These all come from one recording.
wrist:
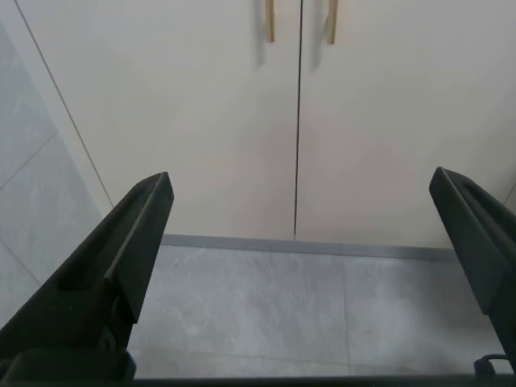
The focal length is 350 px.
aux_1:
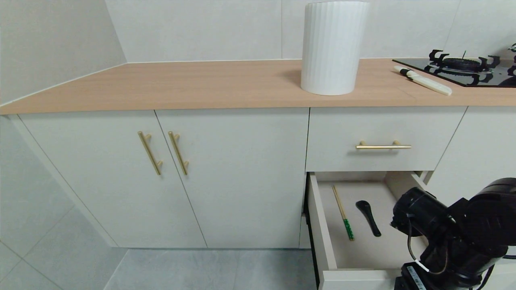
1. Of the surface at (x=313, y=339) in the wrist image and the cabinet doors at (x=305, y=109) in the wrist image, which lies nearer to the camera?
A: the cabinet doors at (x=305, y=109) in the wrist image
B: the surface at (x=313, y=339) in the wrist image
A
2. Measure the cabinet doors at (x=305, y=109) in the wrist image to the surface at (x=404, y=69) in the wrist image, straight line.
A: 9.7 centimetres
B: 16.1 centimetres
B
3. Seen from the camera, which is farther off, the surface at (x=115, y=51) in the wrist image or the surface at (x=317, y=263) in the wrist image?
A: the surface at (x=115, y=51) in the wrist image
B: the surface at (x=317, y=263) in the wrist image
B
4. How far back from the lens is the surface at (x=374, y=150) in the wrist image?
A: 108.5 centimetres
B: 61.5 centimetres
B
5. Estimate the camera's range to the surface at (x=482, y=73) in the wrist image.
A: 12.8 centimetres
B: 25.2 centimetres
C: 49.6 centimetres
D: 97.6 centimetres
C
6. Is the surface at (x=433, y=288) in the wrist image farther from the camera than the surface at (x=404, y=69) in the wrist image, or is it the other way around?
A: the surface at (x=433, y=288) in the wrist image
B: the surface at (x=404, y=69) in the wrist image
A
